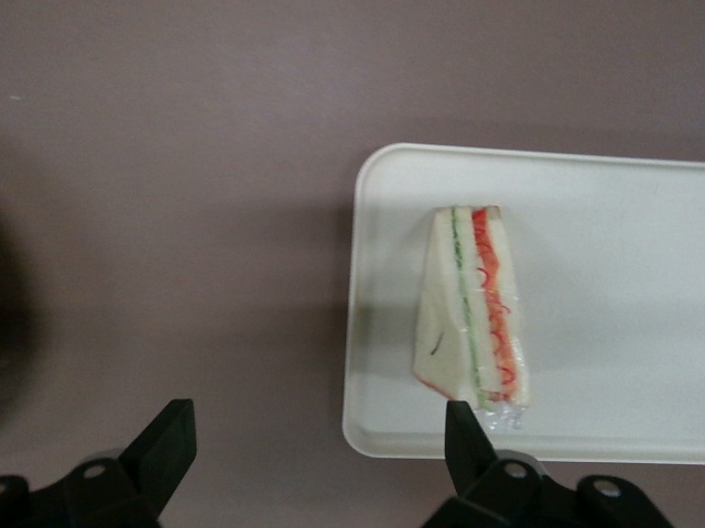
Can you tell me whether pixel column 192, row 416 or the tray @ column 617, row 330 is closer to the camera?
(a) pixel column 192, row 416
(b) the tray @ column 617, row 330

(a) pixel column 192, row 416

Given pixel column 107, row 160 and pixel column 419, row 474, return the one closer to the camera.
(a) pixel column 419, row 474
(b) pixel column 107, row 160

(b) pixel column 107, row 160

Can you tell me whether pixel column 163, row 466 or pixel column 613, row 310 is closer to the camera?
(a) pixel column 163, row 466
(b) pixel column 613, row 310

(a) pixel column 163, row 466

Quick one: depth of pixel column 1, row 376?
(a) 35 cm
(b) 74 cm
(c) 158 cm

(a) 35 cm

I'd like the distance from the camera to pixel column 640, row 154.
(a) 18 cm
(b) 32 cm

(b) 32 cm

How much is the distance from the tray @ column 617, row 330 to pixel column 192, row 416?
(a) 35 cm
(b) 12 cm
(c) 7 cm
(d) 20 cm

(a) 35 cm

